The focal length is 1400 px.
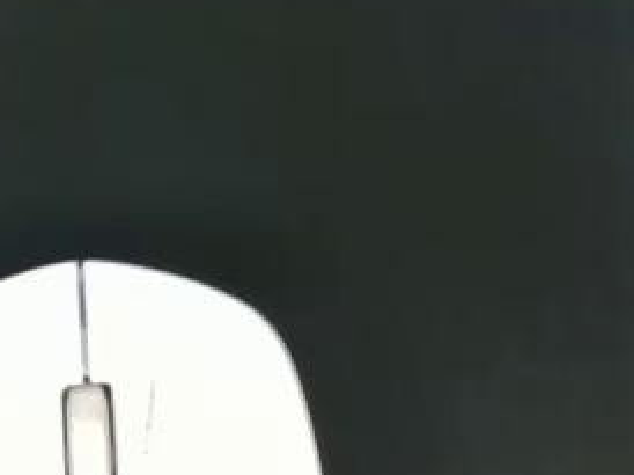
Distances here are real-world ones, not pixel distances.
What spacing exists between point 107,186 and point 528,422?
2.62 inches

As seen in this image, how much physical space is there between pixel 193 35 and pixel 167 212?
24mm

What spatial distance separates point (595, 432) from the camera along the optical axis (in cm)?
20.3

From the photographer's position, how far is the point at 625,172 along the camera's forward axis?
19.9cm

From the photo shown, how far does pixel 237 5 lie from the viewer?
0.183 m

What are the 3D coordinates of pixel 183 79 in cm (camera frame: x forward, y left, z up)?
(18.5, 1.8, 2.1)

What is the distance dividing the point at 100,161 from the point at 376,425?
0.170 feet

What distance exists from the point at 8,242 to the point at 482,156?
0.213ft

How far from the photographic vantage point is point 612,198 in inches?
7.82

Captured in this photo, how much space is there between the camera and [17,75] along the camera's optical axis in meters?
0.179

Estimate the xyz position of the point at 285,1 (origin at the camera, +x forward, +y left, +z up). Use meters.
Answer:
(0.184, 0.004, 0.031)

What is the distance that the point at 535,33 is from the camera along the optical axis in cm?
19.2

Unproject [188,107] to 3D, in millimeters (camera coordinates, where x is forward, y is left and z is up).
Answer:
(186, 17, 17)

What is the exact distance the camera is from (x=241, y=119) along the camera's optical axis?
188 millimetres

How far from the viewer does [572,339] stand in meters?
0.200

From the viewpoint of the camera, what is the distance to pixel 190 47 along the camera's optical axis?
0.184 metres

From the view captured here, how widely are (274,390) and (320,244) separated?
2.5cm
